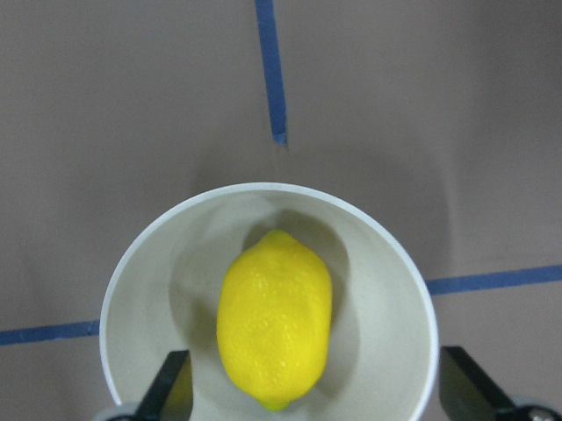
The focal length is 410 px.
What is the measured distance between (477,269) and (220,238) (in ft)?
0.51

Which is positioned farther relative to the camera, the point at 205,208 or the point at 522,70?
the point at 522,70

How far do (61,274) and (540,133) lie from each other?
299 millimetres

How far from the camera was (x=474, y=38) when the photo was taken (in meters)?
0.22

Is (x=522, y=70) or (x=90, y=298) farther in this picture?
(x=90, y=298)

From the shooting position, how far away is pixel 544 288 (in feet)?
0.80

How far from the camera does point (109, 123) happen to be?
0.789 ft

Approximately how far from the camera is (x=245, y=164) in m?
0.24

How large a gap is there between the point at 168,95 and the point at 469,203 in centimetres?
18.6

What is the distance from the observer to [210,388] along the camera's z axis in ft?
0.77

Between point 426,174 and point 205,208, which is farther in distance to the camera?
point 426,174

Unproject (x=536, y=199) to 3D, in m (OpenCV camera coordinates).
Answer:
(0.146, -0.006, 0.235)

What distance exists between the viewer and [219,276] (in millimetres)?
252

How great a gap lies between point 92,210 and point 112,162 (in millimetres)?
33

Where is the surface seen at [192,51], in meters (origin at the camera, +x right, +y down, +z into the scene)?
(-0.051, -0.090, 0.231)

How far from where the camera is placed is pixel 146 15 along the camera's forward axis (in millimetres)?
229

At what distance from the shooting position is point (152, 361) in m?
0.22

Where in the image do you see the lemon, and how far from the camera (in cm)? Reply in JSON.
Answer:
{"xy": [274, 329], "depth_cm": 19.2}
